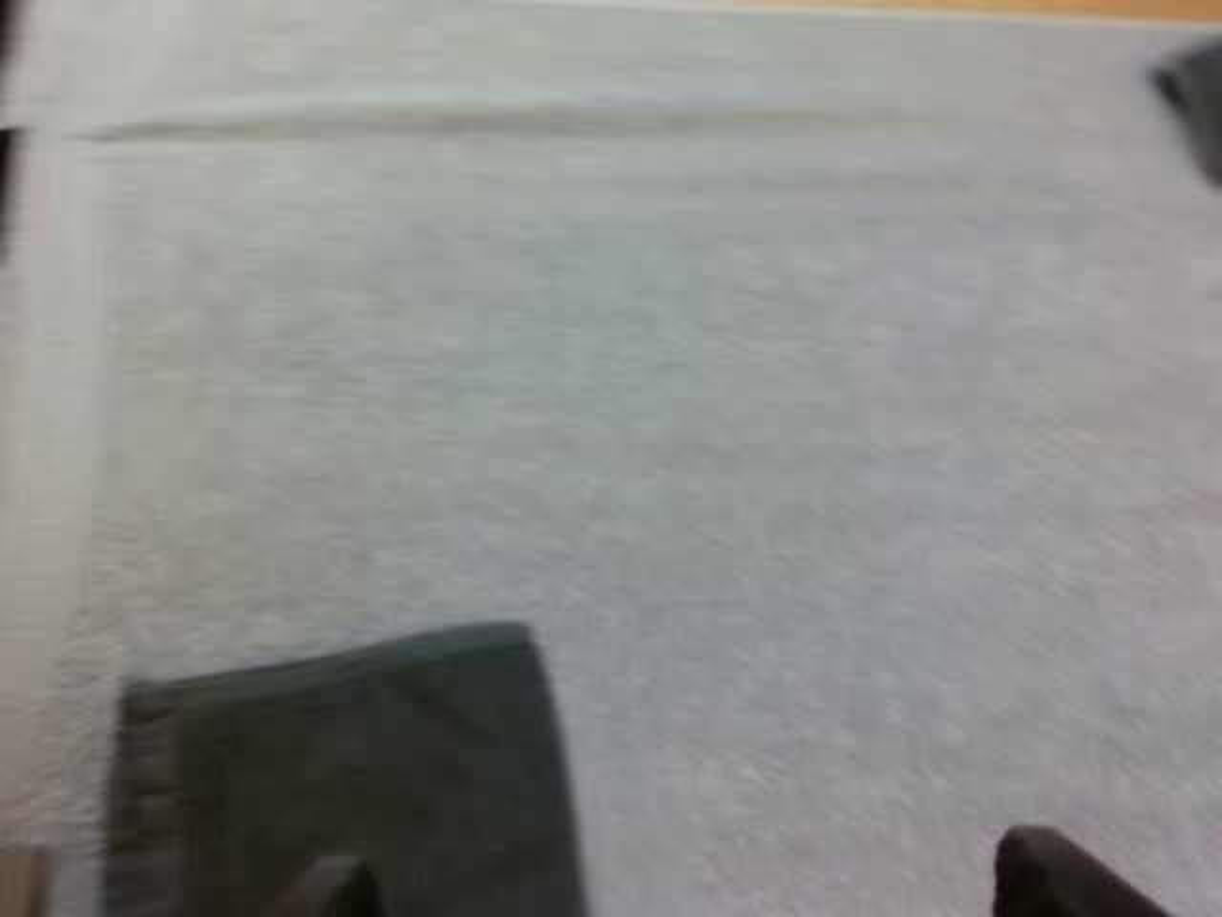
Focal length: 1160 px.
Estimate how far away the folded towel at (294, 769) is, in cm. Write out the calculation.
Actual size: about 13.8 cm
Edges: (115, 769), (564, 769)
Apparent size = 564 - 115 = 449 px
Distance from the camera = focal length * actual size / apparent size = 1160 * 13.8 / 449 = 35.7 cm
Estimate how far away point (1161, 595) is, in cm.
43.9
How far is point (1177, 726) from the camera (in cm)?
42.3
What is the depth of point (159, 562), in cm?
39.6
